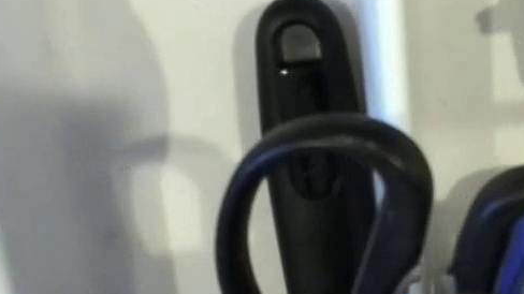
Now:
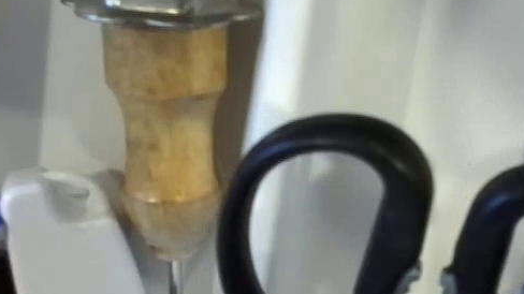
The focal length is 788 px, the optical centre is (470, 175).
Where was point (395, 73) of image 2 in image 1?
out of view
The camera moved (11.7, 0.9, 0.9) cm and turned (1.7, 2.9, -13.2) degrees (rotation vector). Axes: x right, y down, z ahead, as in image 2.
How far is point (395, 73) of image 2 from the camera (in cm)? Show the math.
Same point in image 1: out of view, so can't triangulate
Estimated depth ≈ 23.0 cm
